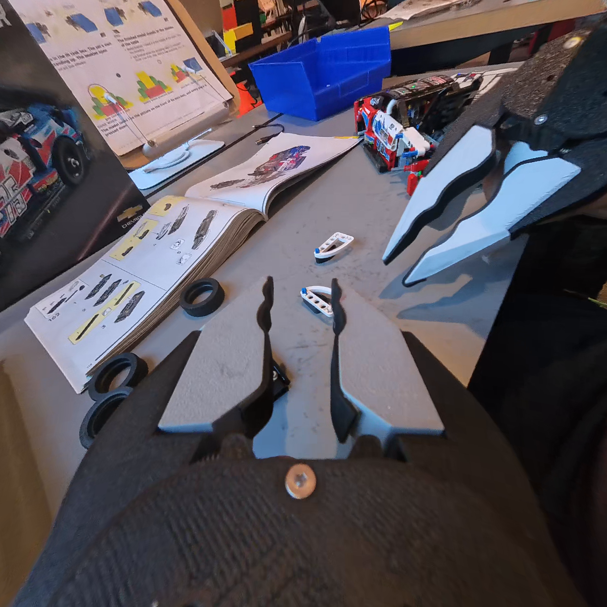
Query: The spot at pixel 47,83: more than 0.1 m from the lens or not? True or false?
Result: true
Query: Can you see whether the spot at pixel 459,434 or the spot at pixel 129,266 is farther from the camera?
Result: I'd go with the spot at pixel 129,266.
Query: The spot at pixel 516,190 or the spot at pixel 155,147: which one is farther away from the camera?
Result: The spot at pixel 155,147 is more distant.
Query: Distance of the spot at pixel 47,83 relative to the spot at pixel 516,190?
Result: I'd say 0.485 m.
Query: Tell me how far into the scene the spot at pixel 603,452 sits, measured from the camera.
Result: The spot at pixel 603,452 sits about 0.162 m away.
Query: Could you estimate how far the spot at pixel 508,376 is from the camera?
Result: Depth: 0.248 m.
